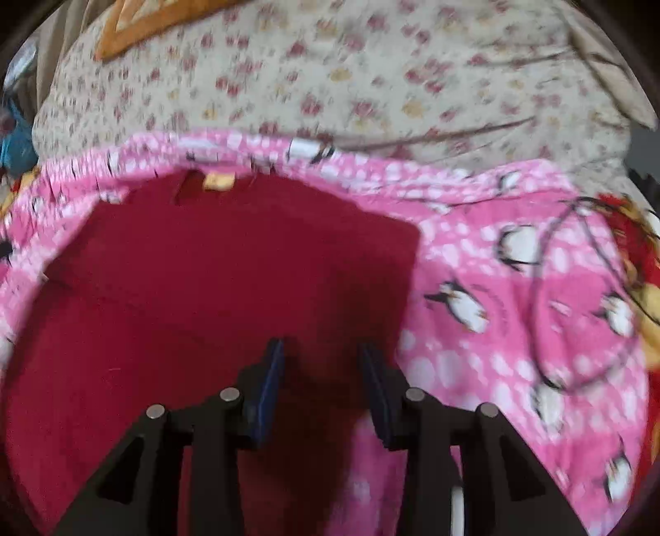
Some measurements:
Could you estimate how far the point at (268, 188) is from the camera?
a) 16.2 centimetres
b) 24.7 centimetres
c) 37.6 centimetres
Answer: b)
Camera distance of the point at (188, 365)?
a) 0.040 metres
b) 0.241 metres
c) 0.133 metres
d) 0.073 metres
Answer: c)
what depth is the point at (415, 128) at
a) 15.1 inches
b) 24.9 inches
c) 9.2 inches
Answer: c)
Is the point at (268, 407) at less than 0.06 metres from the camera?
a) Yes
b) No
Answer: b)
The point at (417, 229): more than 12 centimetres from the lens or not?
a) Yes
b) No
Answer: a)
